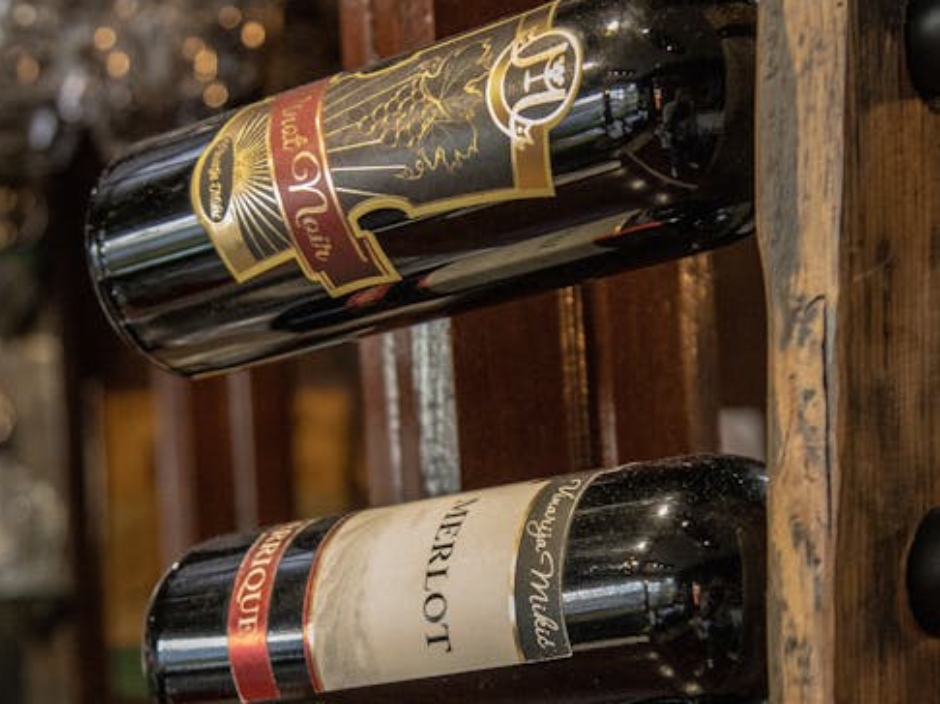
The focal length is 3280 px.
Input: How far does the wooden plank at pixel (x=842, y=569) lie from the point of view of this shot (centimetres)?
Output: I'd estimate 78.2 cm.
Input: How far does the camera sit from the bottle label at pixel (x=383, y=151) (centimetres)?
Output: Maybe 84.7 cm.
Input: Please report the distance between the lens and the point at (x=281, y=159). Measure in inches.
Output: It's roughly 34.2 in from the lens.
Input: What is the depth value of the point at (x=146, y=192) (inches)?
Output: Looks like 35.5 in.
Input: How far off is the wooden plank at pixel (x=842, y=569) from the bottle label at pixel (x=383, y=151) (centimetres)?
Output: roughly 17.0 cm
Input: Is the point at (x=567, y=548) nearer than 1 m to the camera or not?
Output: yes
